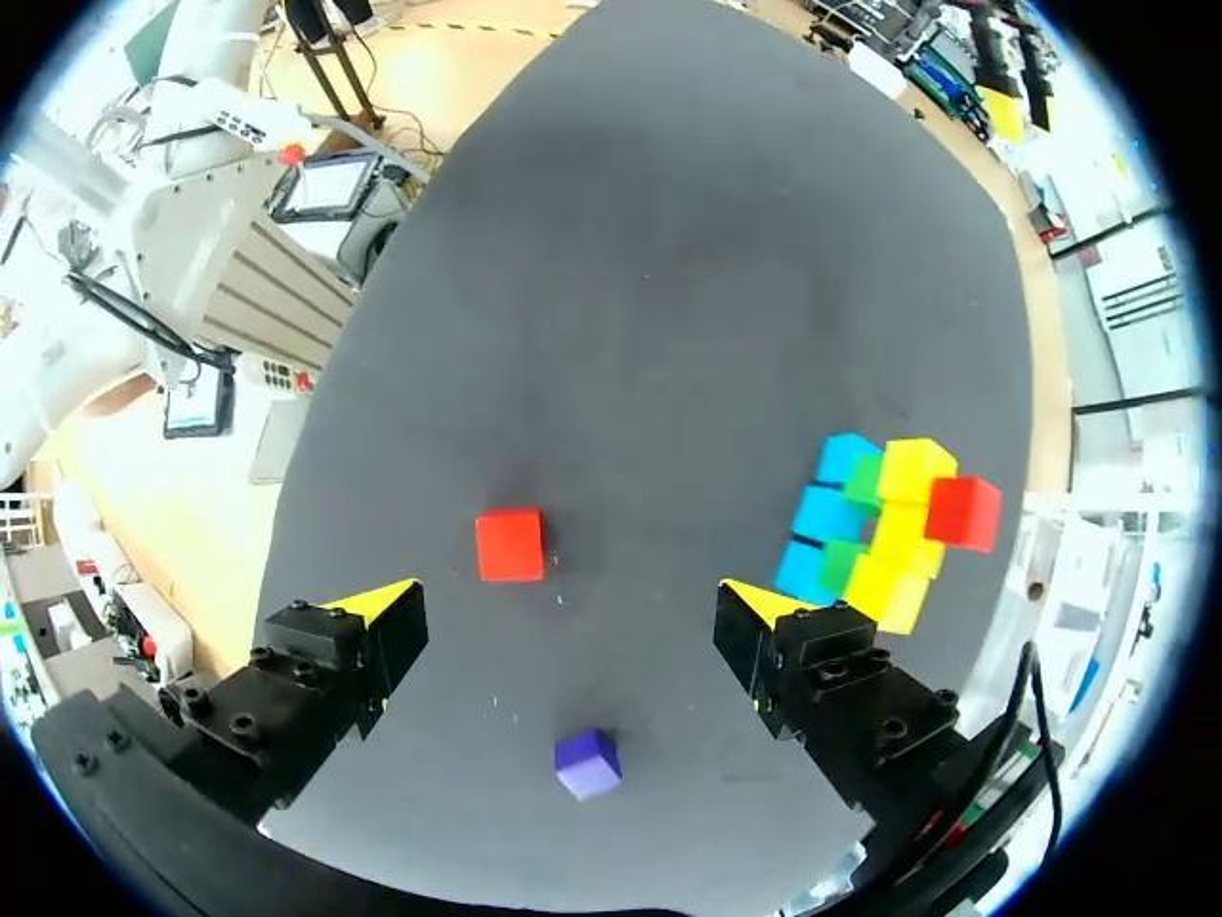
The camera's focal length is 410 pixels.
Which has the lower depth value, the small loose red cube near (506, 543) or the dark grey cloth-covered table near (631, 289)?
the small loose red cube
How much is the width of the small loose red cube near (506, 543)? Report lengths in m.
approximately 0.03 meters
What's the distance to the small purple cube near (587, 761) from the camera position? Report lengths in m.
approximately 0.18 meters
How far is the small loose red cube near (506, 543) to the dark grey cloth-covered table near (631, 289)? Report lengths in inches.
approximately 6 inches
